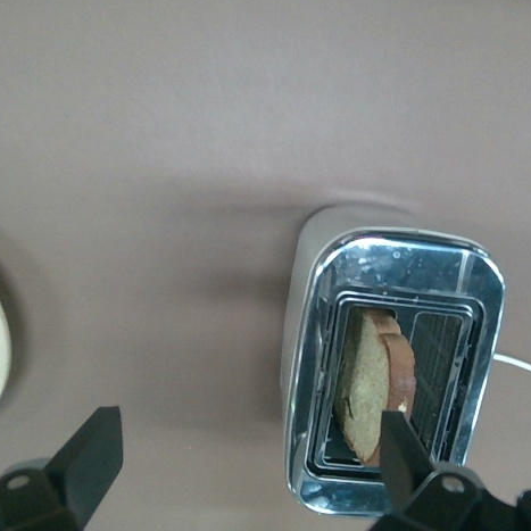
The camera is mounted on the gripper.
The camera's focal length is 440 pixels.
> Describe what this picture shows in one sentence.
A toaster with a shiny metal top and bread in its left slot sits on a plain, pale surface, with dark gripper fingers at the bottom of the view.
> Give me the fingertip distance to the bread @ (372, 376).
167 mm
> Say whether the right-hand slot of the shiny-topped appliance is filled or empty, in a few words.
It is empty.
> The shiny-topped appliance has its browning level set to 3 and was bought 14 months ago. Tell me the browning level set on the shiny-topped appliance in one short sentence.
The browning level is set to 3.
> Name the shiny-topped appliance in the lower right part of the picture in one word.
Toaster
